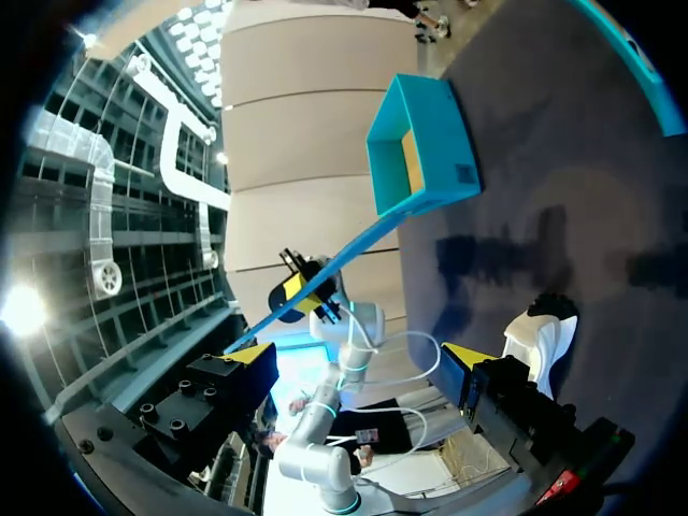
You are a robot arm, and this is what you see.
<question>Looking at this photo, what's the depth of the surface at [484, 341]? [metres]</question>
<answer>0.46</answer>
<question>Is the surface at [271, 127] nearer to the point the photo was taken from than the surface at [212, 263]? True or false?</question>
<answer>true</answer>
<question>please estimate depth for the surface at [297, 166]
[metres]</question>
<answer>1.77</answer>
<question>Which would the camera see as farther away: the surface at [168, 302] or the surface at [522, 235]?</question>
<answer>surface at [168, 302]</answer>
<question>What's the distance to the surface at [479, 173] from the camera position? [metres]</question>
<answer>0.40</answer>
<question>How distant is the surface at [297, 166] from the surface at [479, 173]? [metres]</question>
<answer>1.71</answer>
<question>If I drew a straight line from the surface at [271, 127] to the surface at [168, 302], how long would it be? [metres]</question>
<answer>5.20</answer>
